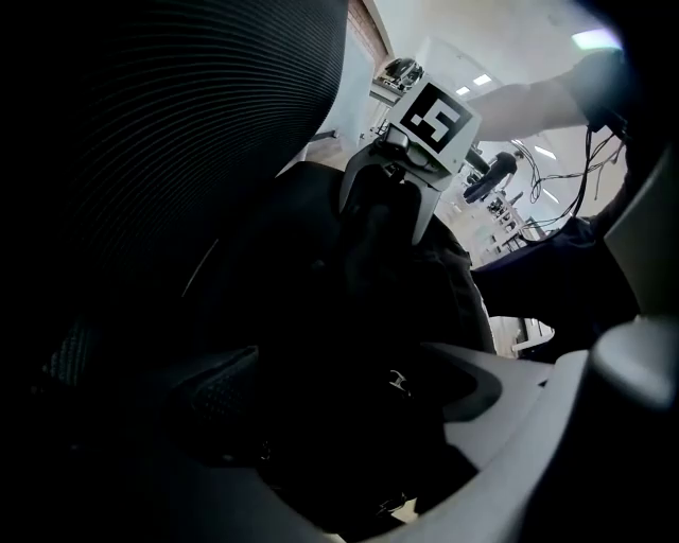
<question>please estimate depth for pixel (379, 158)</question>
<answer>roughly 6.8 inches</answer>
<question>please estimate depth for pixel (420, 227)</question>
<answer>roughly 7.3 inches</answer>
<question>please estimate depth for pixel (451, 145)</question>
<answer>roughly 4.3 inches</answer>
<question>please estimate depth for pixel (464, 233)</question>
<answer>roughly 62.8 inches</answer>
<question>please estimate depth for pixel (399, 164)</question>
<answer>roughly 6.4 inches</answer>
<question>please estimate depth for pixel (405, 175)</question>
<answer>roughly 6.5 inches</answer>
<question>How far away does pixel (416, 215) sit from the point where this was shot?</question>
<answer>roughly 7.2 inches</answer>
